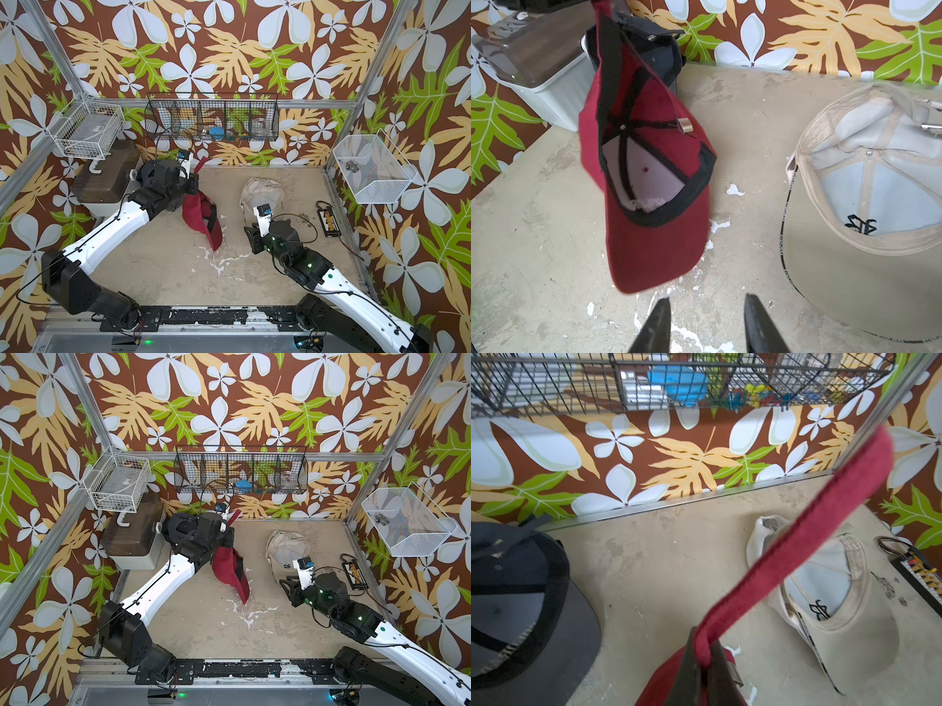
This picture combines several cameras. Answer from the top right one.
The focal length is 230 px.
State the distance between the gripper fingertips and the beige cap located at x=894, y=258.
about 9.7in
